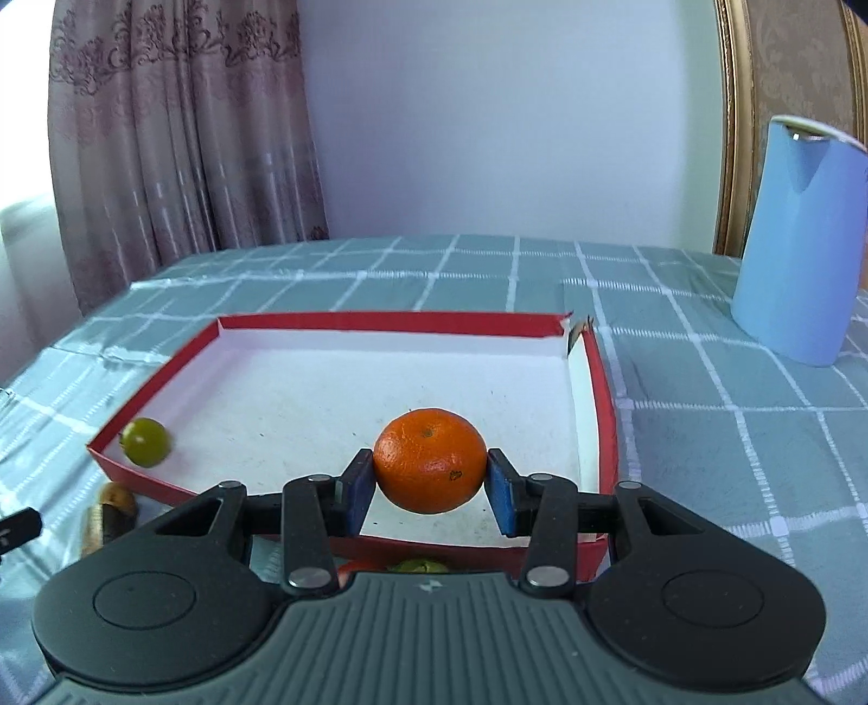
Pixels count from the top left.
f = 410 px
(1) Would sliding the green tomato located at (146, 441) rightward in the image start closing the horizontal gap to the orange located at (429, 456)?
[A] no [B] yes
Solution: [B] yes
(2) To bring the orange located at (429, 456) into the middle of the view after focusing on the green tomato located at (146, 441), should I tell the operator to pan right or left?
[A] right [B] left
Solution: [A] right
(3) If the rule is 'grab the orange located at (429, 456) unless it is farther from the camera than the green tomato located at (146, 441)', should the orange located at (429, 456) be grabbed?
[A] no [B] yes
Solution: [B] yes
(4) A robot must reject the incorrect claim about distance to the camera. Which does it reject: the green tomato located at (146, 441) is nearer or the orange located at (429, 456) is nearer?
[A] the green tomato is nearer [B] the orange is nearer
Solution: [A] the green tomato is nearer
